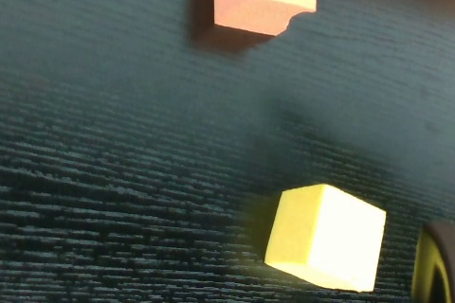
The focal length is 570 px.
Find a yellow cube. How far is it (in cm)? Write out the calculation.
Location: (326, 233)
Edges: (273, 224), (380, 248)
Size in pixels = √((380 - 273)² + (248 - 224)²) = 110 px
True size ≈ 5.0 cm
Distance from the camera = focal length · true size / size in pixels = 570 · 5.0 / 110 = 25.9 cm
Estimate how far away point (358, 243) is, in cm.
25.8
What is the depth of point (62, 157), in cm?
23.6
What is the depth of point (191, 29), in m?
0.281
